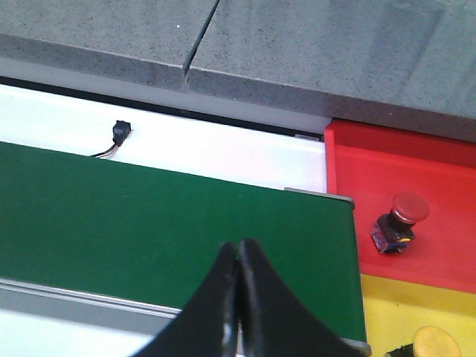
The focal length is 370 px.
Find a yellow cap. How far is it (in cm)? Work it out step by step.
Position in the image: (432, 341)
Endpoints: (413, 341), (454, 341)
Apparent span = 454 - 413 = 41 px
Physical span ~ 3.3 cm
Depth = focal length * physical span / apparent span = 370 * 3.3 / 41 = 29.8 cm
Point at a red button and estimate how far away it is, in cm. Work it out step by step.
Position in the image: (410, 207)
Endpoints: (393, 207), (428, 207)
Apparent span = 428 - 393 = 35 px
Physical span ~ 3.7 cm
Depth = focal length * physical span / apparent span = 370 * 3.7 / 35 = 39.1 cm
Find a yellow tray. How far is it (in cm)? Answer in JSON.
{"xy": [399, 308], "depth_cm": 39.6}
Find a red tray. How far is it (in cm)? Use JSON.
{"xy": [375, 163], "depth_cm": 54.8}
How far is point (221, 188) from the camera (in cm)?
39.4
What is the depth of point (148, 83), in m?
0.528
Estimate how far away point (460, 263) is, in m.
0.443
